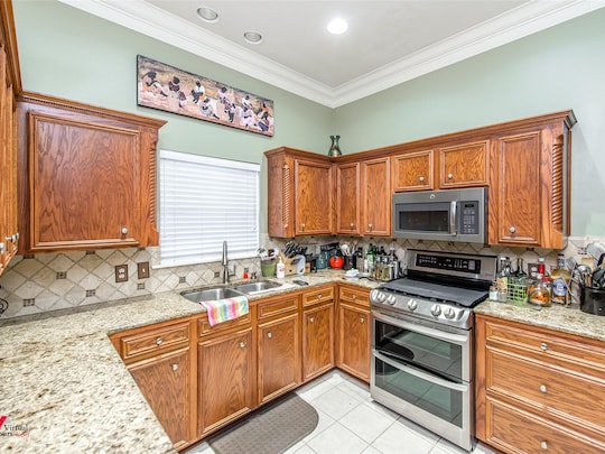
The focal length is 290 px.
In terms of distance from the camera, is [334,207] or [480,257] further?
[334,207]

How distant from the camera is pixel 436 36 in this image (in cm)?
264

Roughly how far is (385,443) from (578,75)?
310cm

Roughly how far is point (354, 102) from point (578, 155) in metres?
2.41

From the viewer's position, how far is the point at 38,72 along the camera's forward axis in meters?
2.07

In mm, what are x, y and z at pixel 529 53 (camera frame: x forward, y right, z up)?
(2295, 1890, 1444)

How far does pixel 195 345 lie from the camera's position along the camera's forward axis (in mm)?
2098

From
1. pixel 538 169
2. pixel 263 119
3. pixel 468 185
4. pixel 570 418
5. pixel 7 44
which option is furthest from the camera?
pixel 263 119

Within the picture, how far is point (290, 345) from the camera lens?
266 centimetres

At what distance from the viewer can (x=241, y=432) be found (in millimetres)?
2276

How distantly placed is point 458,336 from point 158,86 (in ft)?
10.0

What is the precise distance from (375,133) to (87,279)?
10.3 ft

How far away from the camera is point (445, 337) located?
204 centimetres

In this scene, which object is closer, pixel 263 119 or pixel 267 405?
pixel 267 405

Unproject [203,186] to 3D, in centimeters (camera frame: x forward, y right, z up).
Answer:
(284, -93, 38)

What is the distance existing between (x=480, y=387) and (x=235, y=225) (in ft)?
8.16

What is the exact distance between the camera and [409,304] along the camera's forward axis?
224 cm

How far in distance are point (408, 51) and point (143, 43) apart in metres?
2.41

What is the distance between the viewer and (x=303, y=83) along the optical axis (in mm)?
3510

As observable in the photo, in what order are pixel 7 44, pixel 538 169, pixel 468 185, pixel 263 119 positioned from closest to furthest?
pixel 7 44 → pixel 538 169 → pixel 468 185 → pixel 263 119

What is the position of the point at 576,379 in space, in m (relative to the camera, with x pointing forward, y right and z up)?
(1.58, 1.59, -0.88)

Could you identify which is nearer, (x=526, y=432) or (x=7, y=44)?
(x=7, y=44)

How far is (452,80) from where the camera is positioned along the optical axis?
2.77 metres
